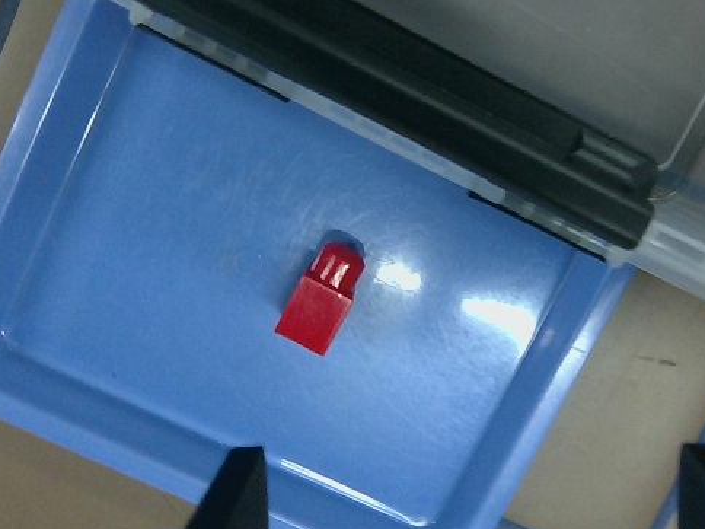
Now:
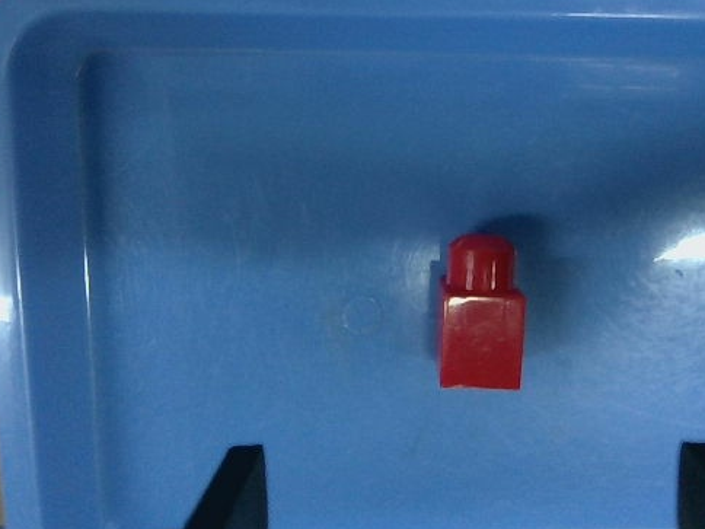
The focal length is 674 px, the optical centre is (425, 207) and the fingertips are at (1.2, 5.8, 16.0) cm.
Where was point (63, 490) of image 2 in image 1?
out of view
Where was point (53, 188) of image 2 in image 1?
[87, 81]
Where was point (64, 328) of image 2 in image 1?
[49, 175]
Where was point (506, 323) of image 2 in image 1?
[334, 311]
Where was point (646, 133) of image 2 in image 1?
[485, 233]
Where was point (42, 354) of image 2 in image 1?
[27, 184]
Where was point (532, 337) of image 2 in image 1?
[350, 328]
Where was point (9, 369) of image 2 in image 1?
[2, 182]
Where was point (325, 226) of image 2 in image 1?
[251, 195]
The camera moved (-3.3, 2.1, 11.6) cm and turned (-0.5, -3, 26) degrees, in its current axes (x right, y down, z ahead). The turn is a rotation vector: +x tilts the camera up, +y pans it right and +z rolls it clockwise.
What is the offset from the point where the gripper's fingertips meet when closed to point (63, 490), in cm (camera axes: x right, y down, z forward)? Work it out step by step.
Same point in image 1: out of view, so can't triangulate
Estimated depth ≈ 27.0 cm
Right of the camera = (x - centre x) × depth / focal length = (63 - 425) × 27.0 / 674 = -14.5 cm
Down from the camera = (y - centre y) × depth / focal length = (490 - 207) × 27.0 / 674 = 11.3 cm
Offset = (right, down, depth) - fingertips = (-14.5, 11.3, 27.0) - (1.2, 5.8, 16.0) = (-15.7, 5.5, 11.0) cm
Between the fingers? no
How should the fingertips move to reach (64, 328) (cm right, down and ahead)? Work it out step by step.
Same point in image 1: (49, 175)
Lens distortion: small
Without the rotation = (49, 175) rotated by (0.5, 3, -26) degrees = (115, 326)
Shift in x = 115 - 64 = 51 px
Pixels from centre = 115 - 425 = -310 px
Depth = (focal length × move right - pixels from centre × move ahead) / shift = (674 × (-3.3) - (-310) × 11.6) / 51 = (-2224.2 - (-3596)) / 51 = 1371.8 / 51 = 26.9 cm
Right of the camera = (x - centre x) × depth / focal length = (64 - 425) × 26.9 / 674 = -14.4 cm
Down from the camera = (y - centre y) × depth / focal length = (328 - 207) × 26.9 / 674 = 4.8 cm
Offset = (right, down, depth) - fingertips = (-14.4, 4.8, 26.9) - (1.2, 5.8, 16.0) = (-15.6, -1.0, 10.9) cm
Between the fingers? no
